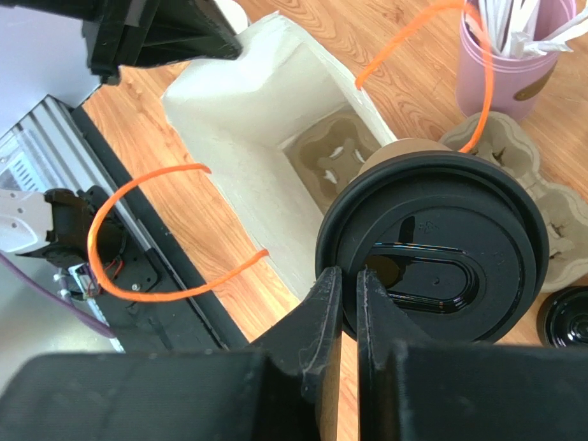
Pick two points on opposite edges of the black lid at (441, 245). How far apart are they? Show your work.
Real span ≈ 8.5 cm
Endpoints: (317, 240), (547, 250)
Span in the image = sqrt((547 - 317)^2 + (250 - 240)^2) = 230 px
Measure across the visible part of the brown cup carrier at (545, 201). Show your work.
Real span ≈ 19.6 cm
Endpoints: (504, 115), (581, 276)
Span in the image = sqrt((581 - 504)^2 + (276 - 115)^2) = 178 px
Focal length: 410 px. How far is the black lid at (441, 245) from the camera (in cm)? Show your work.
Depth = focal length * real span / span in the image = 410 * 8.5 / 230 = 15.2 cm
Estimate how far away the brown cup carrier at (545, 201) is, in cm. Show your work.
Depth = focal length * real span / span in the image = 410 * 19.6 / 178 = 45.1 cm
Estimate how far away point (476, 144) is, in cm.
50.8
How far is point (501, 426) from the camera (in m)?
0.030
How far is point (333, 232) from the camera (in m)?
0.151
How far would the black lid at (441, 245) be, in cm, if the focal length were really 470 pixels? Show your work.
Depth = focal length * real span / span in the image = 470 * 8.5 / 230 = 17.4 cm
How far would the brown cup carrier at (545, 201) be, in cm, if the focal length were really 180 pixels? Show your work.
Depth = focal length * real span / span in the image = 180 * 19.6 / 178 = 19.8 cm
